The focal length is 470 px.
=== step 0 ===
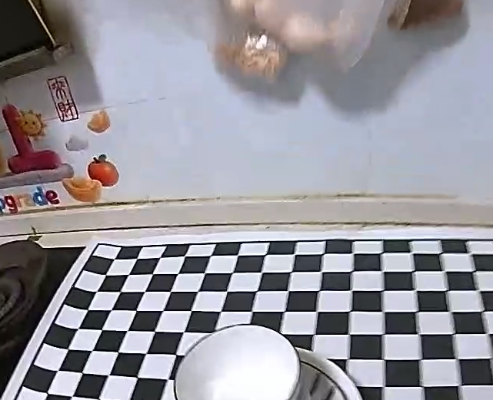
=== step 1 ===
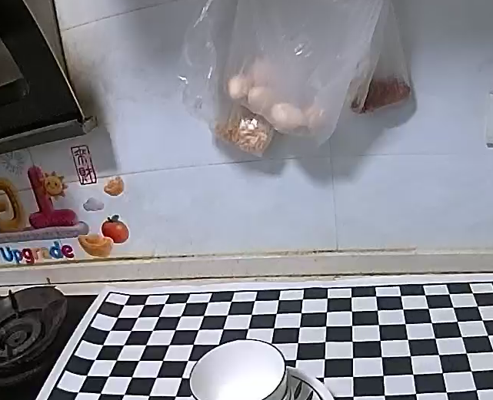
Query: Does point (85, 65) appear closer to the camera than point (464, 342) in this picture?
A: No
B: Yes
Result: A
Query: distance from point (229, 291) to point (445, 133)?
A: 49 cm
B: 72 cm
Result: A
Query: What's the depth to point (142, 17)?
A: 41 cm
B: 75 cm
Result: B
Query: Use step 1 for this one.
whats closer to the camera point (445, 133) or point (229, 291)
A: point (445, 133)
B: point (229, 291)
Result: A
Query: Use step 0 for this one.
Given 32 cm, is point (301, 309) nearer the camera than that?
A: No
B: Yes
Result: A
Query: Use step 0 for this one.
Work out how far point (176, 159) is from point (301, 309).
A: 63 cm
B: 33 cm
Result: B
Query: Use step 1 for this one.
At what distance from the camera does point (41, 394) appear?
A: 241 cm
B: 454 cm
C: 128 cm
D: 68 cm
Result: D
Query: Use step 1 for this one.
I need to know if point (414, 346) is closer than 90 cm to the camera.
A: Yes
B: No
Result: A
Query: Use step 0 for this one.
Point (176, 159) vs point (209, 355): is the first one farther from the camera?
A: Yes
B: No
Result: A
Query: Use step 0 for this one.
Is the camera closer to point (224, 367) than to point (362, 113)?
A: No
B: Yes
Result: B
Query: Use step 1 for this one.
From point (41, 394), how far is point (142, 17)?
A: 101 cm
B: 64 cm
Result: B
